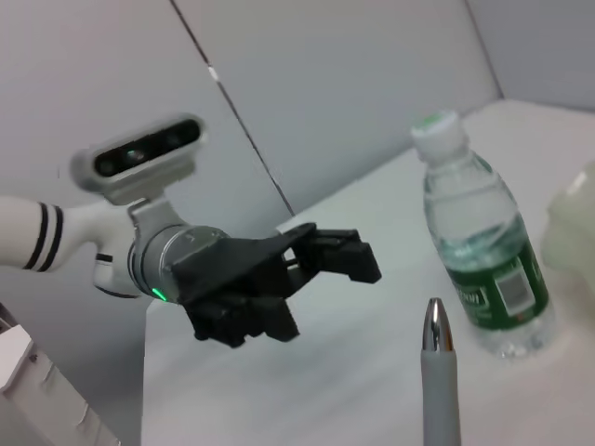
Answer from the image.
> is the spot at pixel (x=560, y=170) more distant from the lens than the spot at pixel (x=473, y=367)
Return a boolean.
True
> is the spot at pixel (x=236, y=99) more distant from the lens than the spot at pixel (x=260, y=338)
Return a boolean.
True
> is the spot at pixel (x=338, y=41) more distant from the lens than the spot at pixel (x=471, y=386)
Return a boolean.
True
